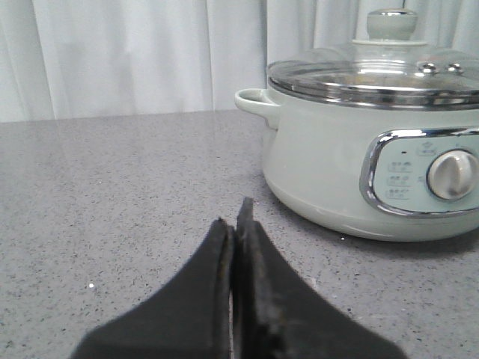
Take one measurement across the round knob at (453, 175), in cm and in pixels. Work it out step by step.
True size ≈ 3.9 cm
Edge pixels: (453, 150), (453, 200)
Size in pixels = 200 - 150 = 50 px
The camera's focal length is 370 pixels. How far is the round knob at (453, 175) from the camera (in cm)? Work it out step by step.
Depth = focal length · true size / size in pixels = 370 · 3.9 / 50 = 28.9 cm
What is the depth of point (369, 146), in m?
0.29
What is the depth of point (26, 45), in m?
0.66
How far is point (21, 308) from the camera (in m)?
0.27
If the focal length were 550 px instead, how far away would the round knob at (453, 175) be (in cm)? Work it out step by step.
Depth = focal length · true size / size in pixels = 550 · 3.9 / 50 = 42.9 cm
